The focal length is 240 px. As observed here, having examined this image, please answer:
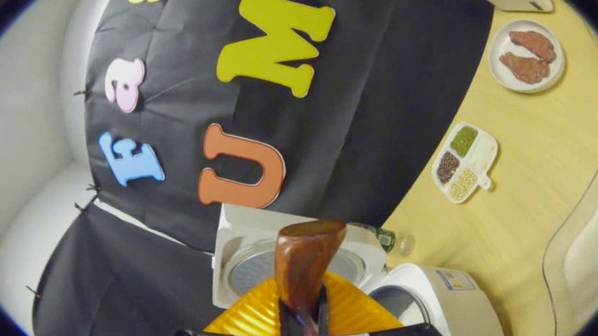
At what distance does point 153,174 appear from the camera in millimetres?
814

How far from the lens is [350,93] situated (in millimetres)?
651

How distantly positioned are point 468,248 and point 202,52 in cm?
88.5

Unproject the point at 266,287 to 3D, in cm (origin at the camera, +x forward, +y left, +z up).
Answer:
(11.1, 1.8, -7.4)

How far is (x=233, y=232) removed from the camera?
217 millimetres

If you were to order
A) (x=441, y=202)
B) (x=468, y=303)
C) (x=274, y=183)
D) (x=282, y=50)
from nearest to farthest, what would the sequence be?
(x=468, y=303) → (x=441, y=202) → (x=282, y=50) → (x=274, y=183)

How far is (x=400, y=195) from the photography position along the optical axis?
0.757 m

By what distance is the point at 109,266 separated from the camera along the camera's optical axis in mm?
727

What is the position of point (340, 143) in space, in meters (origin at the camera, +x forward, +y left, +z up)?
(0.714, -0.130, 0.088)

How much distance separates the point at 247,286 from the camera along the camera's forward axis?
280 mm

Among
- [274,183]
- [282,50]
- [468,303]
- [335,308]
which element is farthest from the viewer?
[274,183]

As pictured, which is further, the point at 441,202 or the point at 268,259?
the point at 441,202

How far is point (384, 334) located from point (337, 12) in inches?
30.14

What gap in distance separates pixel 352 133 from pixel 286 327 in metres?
0.675

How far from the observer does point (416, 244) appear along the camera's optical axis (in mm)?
478

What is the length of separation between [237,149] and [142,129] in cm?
40.6

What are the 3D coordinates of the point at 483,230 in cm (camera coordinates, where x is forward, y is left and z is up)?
(29.5, -32.2, -11.7)

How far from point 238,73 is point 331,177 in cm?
48.0

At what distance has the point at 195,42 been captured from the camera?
58.5cm

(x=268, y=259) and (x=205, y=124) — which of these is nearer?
(x=268, y=259)

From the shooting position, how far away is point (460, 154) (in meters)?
0.424

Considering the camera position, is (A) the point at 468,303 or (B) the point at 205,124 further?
(B) the point at 205,124

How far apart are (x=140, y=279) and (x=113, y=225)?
1.067ft
